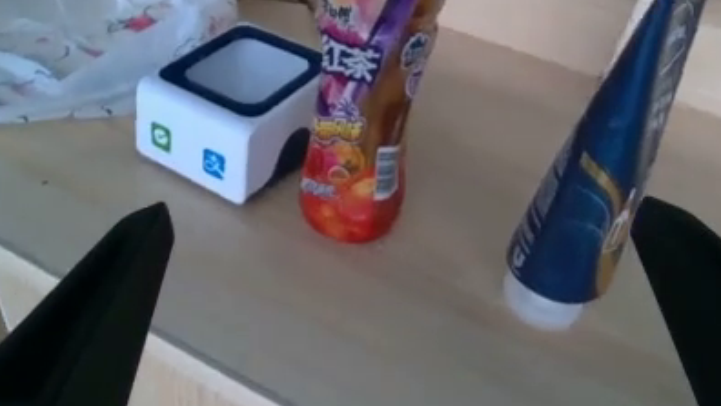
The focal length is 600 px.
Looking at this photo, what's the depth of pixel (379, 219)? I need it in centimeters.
36.7 centimetres
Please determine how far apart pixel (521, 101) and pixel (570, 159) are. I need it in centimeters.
32.4 centimetres
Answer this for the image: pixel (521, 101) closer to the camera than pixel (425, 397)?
no
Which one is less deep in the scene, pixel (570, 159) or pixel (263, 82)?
pixel (570, 159)
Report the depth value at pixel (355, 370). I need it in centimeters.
30.9 centimetres
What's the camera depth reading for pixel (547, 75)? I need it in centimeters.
62.4 centimetres
